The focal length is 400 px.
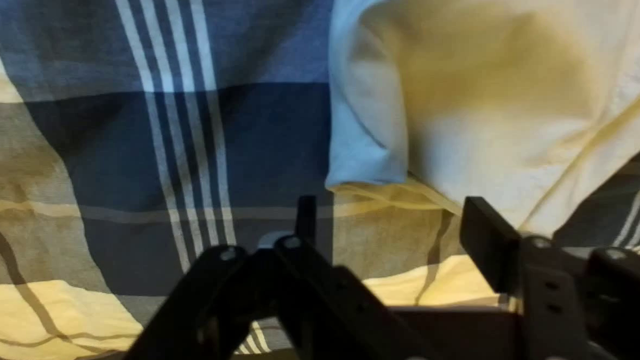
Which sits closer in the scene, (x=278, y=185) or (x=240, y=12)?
(x=240, y=12)

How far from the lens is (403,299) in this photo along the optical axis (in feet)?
0.990

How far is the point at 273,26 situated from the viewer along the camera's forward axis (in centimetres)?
18.4

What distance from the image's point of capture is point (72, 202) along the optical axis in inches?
9.72

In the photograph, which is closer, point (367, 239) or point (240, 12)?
point (240, 12)

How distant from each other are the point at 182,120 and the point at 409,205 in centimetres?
13.5

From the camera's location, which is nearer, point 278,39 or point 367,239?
point 278,39

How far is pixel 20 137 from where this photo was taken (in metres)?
0.216

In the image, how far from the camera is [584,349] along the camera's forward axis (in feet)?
0.241

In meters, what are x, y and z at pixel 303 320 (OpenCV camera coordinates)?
(-0.004, 0.037, 0.105)

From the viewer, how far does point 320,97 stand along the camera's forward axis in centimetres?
20.0

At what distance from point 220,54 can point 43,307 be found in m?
0.275

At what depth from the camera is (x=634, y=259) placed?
0.115m

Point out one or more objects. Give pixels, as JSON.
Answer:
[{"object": "t-shirt", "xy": [486, 108]}]

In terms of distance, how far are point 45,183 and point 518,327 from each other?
258 millimetres

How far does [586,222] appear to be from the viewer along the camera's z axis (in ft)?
0.953

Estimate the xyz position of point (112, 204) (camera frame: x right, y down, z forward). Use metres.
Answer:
(-0.129, 0.015, 0.245)

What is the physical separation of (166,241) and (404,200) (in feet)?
0.504
